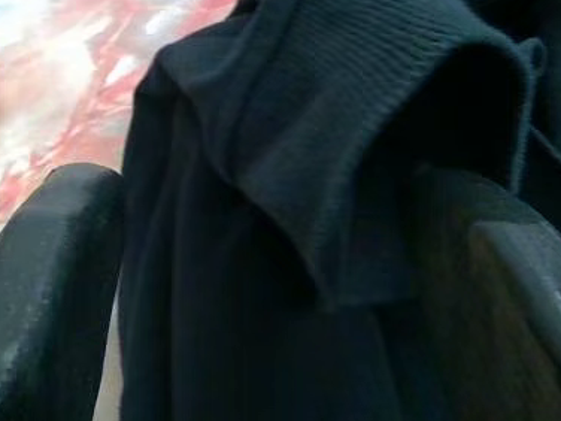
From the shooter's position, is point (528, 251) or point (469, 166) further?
point (469, 166)

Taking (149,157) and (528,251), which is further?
(149,157)

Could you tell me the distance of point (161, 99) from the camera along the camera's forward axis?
0.19 metres

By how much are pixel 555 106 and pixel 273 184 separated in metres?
0.11

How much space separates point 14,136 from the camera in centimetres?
27.3

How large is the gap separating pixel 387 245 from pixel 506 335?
0.03 metres

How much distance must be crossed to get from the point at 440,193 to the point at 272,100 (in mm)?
40

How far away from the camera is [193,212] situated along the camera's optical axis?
144 millimetres

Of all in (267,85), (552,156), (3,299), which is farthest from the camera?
(552,156)

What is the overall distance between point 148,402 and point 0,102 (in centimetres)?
21.6

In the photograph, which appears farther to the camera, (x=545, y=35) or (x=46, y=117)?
(x=46, y=117)

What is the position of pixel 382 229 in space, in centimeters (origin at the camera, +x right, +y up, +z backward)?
(1.6, -0.3, -10.1)

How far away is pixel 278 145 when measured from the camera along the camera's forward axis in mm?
110

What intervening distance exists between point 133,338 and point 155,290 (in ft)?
0.04

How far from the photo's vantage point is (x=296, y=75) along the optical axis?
11.3 centimetres

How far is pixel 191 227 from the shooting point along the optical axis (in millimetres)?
143

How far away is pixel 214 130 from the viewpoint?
0.13 meters

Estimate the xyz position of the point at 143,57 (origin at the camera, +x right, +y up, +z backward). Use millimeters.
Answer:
(-74, 83, -316)

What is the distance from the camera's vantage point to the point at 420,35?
0.298 feet

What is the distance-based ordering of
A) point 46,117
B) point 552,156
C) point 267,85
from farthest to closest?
point 46,117 → point 552,156 → point 267,85

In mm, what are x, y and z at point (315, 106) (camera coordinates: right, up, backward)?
(6, 18, -104)

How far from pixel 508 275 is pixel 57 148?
0.774 feet

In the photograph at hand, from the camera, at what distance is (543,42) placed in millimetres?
188
